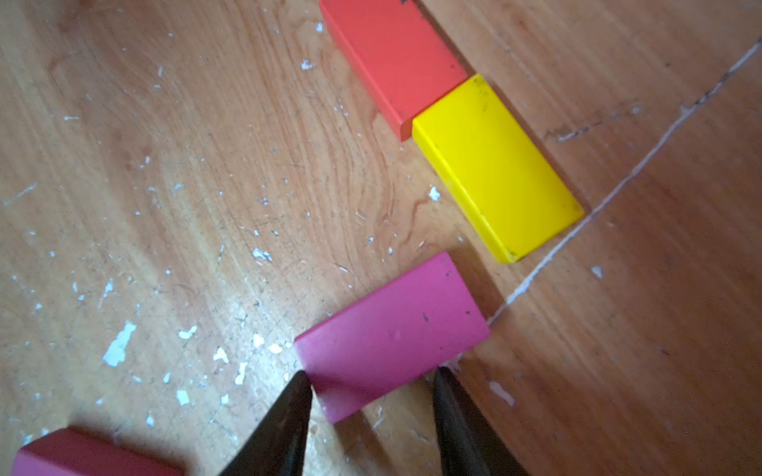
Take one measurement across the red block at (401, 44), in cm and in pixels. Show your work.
Real span ≈ 3.3 cm
Edges: (357, 74), (431, 25)
Span in the image = √((431 − 357)² + (74 − 25)²) = 89 px
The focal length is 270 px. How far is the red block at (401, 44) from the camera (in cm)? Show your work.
Distance from the camera = focal length × real span / span in the image = 270 × 3.3 / 89 = 10.0 cm
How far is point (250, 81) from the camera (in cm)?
13.0
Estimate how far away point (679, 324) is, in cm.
9.2
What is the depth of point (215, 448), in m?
0.110
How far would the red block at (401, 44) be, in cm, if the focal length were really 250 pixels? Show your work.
Distance from the camera = focal length × real span / span in the image = 250 × 3.3 / 89 = 9.3 cm
